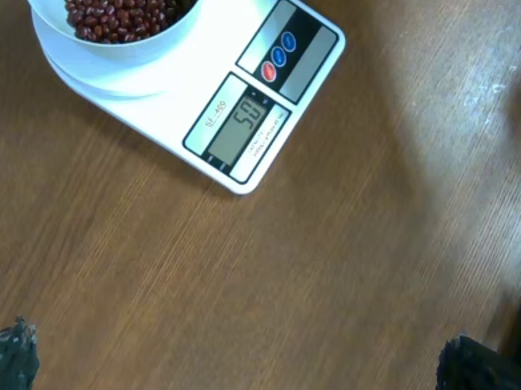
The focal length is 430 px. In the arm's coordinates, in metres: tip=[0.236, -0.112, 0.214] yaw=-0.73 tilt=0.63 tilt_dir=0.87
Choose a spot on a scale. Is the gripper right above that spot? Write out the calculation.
Scale: at (204, 76)
Spot straight below the gripper: (248, 302)
Gap right in the picture ≈ -0.034 m
Gap up in the picture ≈ 0.164 m
Picture right, in the arm's axes = (cos(yaw), sin(yaw)) = (cos(-0.73), sin(-0.73)) = (0.745, -0.667)
Picture up, in the arm's axes = (-sin(yaw), cos(yaw)) = (0.667, 0.745)
Move = gap right × picture right + gap up × picture up = -0.034 × (0.745, -0.667) + 0.164 × (0.667, 0.745) = (0.084, 0.145) m
New position = tip + move = (0.236, -0.112) + (0.084, 0.145) = (0.320, 0.033) m
Length of the move = √(0.084² + 0.145²) = 0.168 m
Lined up (within 0.02 m)? 0.168 ≥ 0.02, so no
